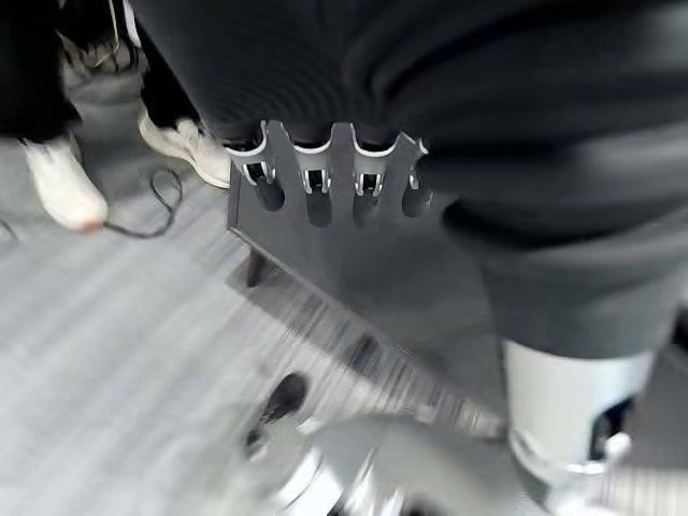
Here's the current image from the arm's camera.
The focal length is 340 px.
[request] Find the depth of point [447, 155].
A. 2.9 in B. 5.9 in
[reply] A. 2.9 in
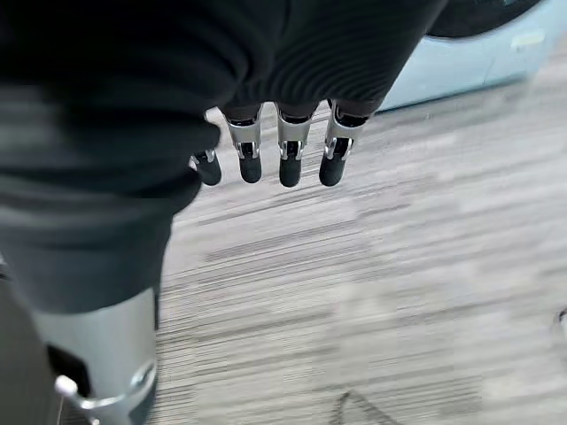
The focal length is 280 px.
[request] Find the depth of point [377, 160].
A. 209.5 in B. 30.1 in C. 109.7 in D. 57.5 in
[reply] B. 30.1 in
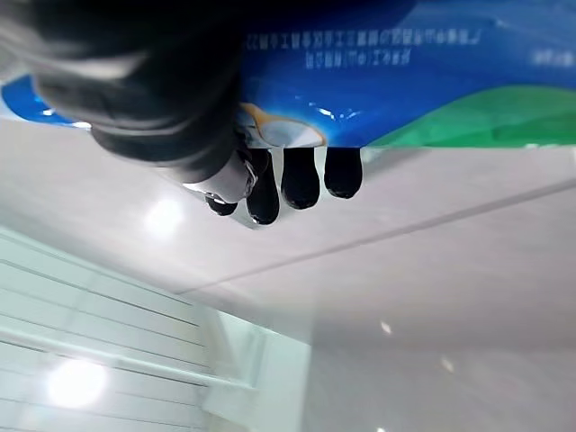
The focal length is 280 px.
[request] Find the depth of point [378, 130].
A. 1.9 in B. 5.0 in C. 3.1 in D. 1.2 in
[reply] C. 3.1 in
